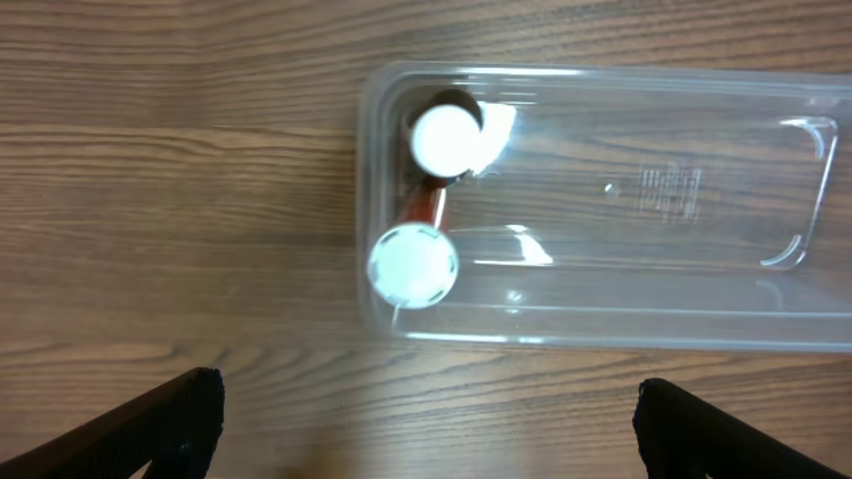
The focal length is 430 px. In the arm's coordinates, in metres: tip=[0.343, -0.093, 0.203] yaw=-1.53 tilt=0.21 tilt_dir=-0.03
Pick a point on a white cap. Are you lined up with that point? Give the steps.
White cap: pixel (413, 264)
Where the gripper would land: (421, 283)
Error right in the image ≈ -0.004 m
Error up in the image ≈ 0.007 m
Image right, in the arm's axes = (cos(yaw), sin(yaw)) = (cos(-1.53), sin(-1.53)) = (0.041, -0.999)
Image up, in the arm's axes = (-sin(yaw), cos(yaw)) = (0.999, 0.041)
Move = error right · image right + error up · image up = -0.004 · (0.041, -0.999) + 0.007 · (0.999, 0.041) = (0.007, 0.004) m
Target = tip + move = (0.343, -0.093) + (0.007, 0.004) = (0.350, -0.089) m
Length of the move = √(0.007² + 0.004²) = 0.008 m
Lined up (within 0.02 m)? 0.008 < 0.02, so yes
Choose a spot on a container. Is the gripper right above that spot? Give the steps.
Container: pixel (648, 188)
Where the gripper would land: (421, 283)
Error right in the image ≈ 0.157 m
Error up in the image ≈ 0.021 m
Image right, in the arm's axes = (cos(yaw), sin(yaw)) = (cos(-1.53), sin(-1.53)) = (0.041, -0.999)
Image up, in the arm's axes = (-sin(yaw), cos(yaw)) = (0.999, 0.041)
Move = error right · image right + error up · image up = 0.157 · (0.041, -0.999) + 0.021 · (0.999, 0.041) = (0.027, -0.156) m
Target = tip + move = (0.343, -0.093) + (0.027, -0.156) = (0.370, -0.249) m
Length of the move = √(0.027² + (-0.156)²) = 0.158 m
Lined up (within 0.02 m)? 0.158 ≥ 0.02, so no
